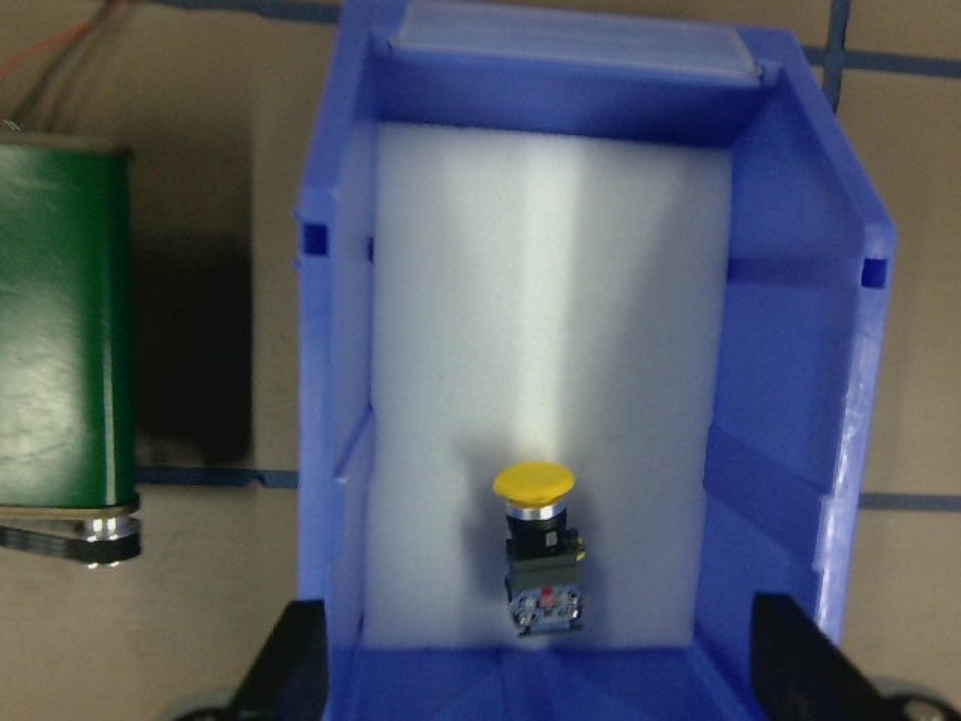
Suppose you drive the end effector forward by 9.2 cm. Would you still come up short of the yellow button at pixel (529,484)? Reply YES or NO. YES.
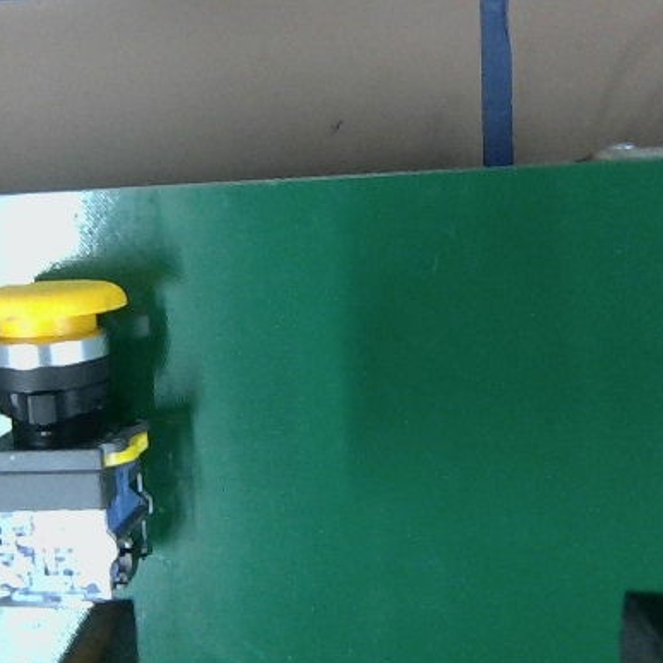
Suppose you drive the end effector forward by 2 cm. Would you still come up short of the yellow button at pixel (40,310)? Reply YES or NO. YES.
